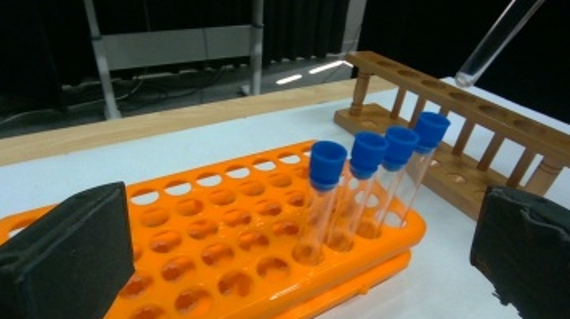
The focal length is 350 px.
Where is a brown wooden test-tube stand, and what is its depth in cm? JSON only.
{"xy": [460, 175], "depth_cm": 33.3}
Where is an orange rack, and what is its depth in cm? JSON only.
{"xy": [219, 290], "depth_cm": 17.5}
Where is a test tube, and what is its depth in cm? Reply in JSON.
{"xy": [328, 153], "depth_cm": 15.9}
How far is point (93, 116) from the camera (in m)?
1.724
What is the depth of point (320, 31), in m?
2.503
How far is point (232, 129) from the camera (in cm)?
40.7
